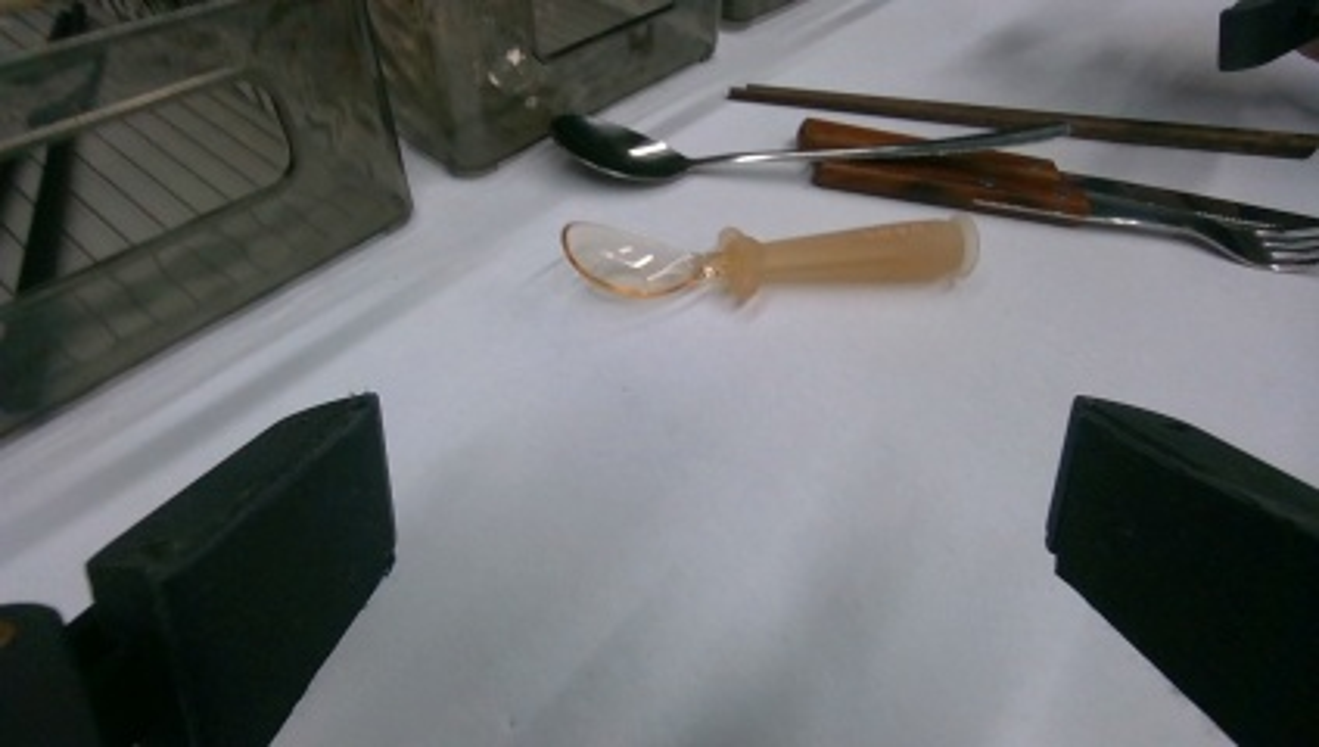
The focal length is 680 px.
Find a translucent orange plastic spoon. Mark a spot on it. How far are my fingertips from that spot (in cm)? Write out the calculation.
Where the fingertips would meet: pixel (717, 418), depth ≈ 11.4 cm
Translucent orange plastic spoon: pixel (922, 250), depth ≈ 21.0 cm
Ahead = object depth - fingertip depth = 21.0 - 11.4 = 9.6 cm
Right of the fingertips ≈ 7.2 cm
Down from the fingertips ≈ -4.6 cm
Straight-line distance = √(ahead² + right² + down²) = √(9.6² + 7.2² + (-4.6)²) = 12.9 cm
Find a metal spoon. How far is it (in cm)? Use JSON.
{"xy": [608, 147], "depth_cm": 23.4}
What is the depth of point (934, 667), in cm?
14.2
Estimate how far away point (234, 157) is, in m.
0.233
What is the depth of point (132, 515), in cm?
15.0
